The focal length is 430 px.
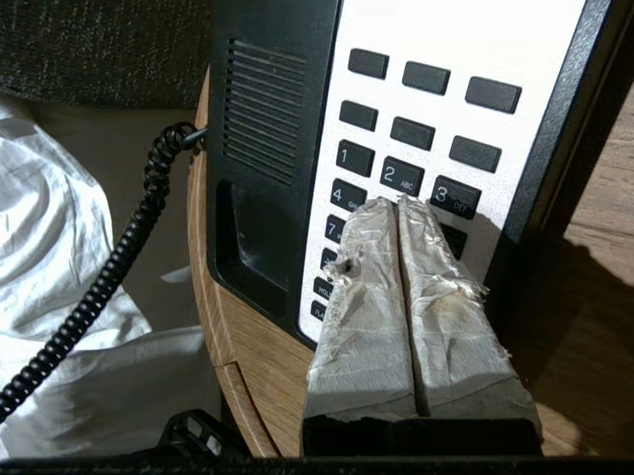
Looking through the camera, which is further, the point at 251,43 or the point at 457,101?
the point at 251,43

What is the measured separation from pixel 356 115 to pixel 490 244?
0.063 metres

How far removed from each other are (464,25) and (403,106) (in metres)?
0.029

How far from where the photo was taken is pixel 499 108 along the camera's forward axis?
0.375ft

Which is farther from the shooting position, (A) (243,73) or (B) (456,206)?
(A) (243,73)

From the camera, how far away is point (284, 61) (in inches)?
6.46

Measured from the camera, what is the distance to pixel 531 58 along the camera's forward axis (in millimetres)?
106

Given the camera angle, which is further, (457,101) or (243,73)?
(243,73)

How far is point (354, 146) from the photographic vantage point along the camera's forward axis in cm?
15.2

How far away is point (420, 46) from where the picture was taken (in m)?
0.128

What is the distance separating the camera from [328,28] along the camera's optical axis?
14.7cm

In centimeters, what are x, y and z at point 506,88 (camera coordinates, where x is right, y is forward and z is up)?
(5.1, 11.2, 4.0)

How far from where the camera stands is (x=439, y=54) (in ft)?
0.407

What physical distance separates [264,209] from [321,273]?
0.135ft

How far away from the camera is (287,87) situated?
0.166m

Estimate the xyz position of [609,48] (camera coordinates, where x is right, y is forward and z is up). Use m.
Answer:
(0.073, 0.101, 0.048)

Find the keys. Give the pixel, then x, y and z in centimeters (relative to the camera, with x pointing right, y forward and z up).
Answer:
[402,176], at (2.8, 13.9, 2.0)

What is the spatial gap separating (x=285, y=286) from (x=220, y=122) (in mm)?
81
